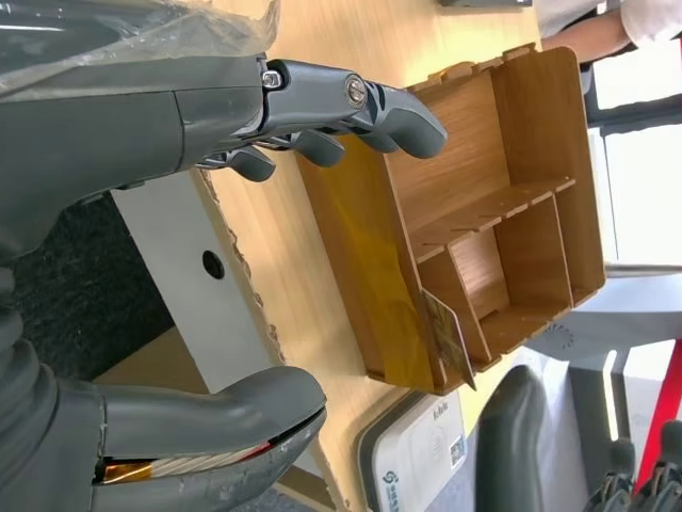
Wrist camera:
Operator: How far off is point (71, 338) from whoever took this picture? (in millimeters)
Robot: Approx. 836 mm.
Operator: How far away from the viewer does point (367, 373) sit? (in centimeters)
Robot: Approx. 35.3 cm.
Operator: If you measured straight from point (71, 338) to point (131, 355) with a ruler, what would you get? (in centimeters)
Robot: Approx. 12.5 cm.
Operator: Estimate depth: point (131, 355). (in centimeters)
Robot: Approx. 92.3 cm.
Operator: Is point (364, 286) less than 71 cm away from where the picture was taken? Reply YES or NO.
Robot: YES.
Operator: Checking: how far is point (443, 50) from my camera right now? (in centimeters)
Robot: Approx. 38.8 cm.
